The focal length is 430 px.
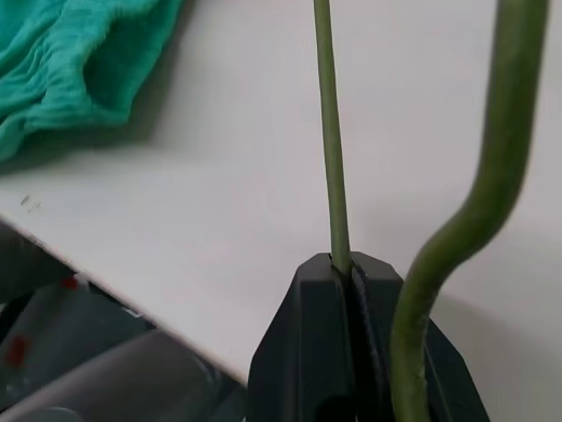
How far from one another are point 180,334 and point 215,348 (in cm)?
1.4

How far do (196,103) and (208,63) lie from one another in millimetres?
18

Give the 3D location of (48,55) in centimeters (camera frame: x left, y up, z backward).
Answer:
(8.5, 5.6, -15.8)

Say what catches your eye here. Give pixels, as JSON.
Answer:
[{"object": "wire", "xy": [330, 128]}]

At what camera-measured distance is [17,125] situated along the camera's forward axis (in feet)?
0.530

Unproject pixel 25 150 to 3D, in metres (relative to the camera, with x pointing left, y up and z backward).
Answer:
(0.109, 0.026, -0.184)

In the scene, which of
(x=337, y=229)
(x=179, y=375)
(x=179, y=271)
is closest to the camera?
(x=337, y=229)

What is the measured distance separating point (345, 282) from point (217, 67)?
0.402 ft

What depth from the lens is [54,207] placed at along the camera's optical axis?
0.175 m

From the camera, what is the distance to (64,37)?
15.6 centimetres

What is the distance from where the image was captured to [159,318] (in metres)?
0.154

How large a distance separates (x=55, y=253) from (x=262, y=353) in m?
0.136

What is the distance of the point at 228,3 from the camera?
182mm

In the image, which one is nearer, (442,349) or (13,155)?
(442,349)

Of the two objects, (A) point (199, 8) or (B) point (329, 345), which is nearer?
(B) point (329, 345)

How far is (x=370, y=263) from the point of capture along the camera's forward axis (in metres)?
0.083

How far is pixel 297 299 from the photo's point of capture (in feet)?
0.237

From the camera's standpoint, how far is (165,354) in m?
0.330
